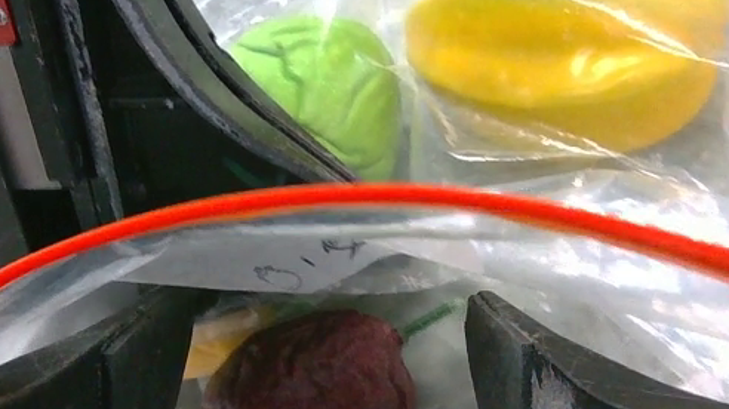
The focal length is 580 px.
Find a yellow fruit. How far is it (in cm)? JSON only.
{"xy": [590, 39], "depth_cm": 14.9}
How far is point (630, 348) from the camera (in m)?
0.155
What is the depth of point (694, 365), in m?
0.146
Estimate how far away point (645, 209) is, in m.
0.166
